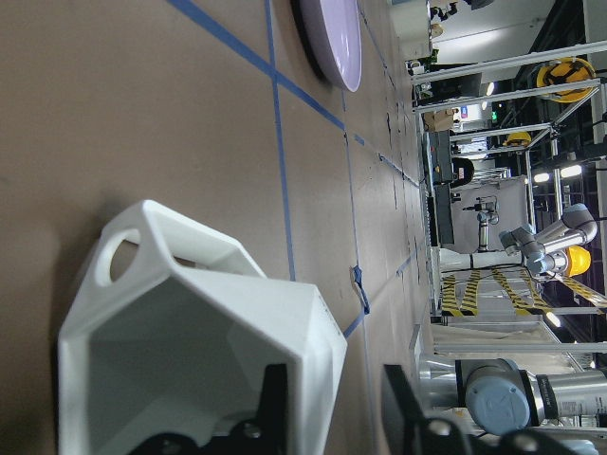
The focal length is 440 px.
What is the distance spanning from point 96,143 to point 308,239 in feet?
0.78

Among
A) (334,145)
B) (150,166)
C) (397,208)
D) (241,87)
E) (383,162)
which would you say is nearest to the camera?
(150,166)

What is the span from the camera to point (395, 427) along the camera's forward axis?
13.0cm

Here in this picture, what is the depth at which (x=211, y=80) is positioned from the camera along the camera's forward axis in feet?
0.78

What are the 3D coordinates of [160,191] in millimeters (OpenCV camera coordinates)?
(-63, -15, 187)

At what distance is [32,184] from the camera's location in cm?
12.9

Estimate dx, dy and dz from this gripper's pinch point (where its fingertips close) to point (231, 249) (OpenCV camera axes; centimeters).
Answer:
(-4.7, -4.8, 4.3)

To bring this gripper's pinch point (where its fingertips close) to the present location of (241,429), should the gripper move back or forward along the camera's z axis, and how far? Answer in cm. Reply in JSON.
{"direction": "back", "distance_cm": 4.8}

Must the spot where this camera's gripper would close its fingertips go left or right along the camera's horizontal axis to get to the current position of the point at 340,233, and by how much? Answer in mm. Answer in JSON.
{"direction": "right", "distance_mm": 25}

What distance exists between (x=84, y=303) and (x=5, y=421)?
0.04m

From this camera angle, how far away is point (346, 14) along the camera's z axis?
1.770ft

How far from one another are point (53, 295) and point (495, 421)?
3.161ft

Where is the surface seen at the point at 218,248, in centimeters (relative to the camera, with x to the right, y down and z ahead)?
(-4.0, 1.0, 19.7)

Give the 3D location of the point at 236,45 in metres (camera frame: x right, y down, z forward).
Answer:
(-0.044, -0.113, 0.271)

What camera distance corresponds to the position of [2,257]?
0.12 m

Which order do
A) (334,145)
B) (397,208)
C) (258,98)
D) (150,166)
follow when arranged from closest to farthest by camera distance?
1. (150,166)
2. (258,98)
3. (334,145)
4. (397,208)

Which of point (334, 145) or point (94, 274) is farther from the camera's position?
point (334, 145)

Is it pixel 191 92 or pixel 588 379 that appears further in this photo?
pixel 588 379

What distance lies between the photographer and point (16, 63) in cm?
12.7

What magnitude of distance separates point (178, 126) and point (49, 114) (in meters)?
0.07

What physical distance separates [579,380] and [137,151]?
1001 millimetres

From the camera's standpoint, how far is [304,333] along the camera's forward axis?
130mm

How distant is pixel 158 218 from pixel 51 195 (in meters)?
0.03

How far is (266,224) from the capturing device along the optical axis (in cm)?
29.3

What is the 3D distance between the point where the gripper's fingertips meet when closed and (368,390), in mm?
432

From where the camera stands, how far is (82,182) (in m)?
0.15
